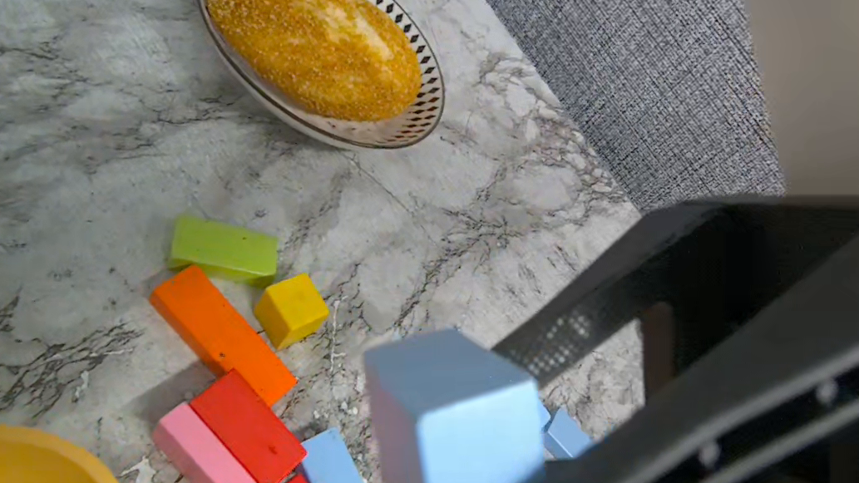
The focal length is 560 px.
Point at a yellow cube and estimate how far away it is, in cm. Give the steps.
Position in the image: (288, 310)
Opposite edges: (263, 326), (318, 292)
Size in the image = √((318 − 263)² + (326 − 292)²) = 65 px
True size ≈ 3.7 cm
Distance = focal length × true size / size in the image = 560 × 3.7 / 65 = 31.9 cm
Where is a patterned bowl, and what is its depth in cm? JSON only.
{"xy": [344, 137], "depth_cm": 43.5}
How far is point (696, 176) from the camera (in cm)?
72.3
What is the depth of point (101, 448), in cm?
27.0
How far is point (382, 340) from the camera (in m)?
0.390
